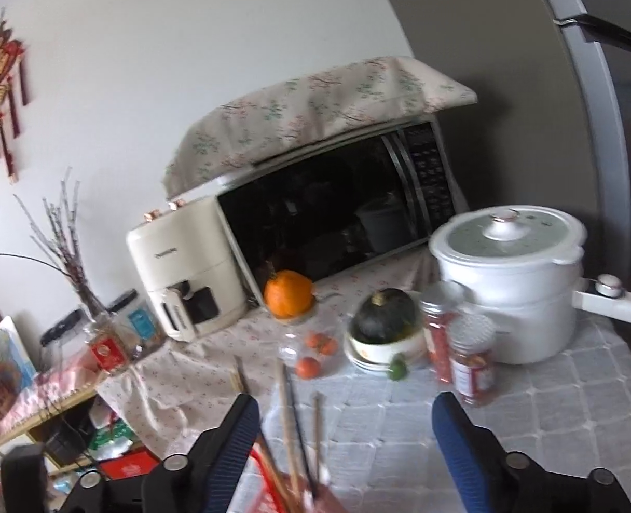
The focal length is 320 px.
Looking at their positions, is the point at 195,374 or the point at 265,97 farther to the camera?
the point at 195,374

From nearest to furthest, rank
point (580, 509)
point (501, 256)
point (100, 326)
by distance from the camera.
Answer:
1. point (580, 509)
2. point (501, 256)
3. point (100, 326)

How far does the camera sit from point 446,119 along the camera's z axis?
2.609ft

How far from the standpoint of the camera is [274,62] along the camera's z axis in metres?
0.799

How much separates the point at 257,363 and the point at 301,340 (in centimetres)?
21.0

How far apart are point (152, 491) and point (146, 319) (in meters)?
0.738

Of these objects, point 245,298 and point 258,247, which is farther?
point 245,298

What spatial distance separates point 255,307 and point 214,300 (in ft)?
0.323

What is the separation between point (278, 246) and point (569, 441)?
56.3 cm

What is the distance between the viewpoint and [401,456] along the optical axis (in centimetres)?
32.9

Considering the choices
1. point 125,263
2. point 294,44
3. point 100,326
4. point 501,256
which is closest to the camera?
point 501,256

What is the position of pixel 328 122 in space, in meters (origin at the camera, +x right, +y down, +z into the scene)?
(0.018, -0.243, 0.542)

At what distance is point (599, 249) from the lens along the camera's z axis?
42.2cm

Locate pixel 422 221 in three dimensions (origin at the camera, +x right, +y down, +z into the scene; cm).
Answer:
(21.3, -7.6, 62.2)

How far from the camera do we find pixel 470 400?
0.355 meters

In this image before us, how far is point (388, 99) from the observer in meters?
0.528

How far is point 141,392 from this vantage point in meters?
0.658

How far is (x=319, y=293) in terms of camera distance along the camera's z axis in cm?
64.1

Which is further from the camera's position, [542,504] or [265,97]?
[265,97]

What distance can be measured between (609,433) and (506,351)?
192 mm

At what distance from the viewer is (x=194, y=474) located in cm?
6.9

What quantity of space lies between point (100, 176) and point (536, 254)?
3.518 ft

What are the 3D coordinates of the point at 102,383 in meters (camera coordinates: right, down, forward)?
(-0.573, 0.296, 0.657)
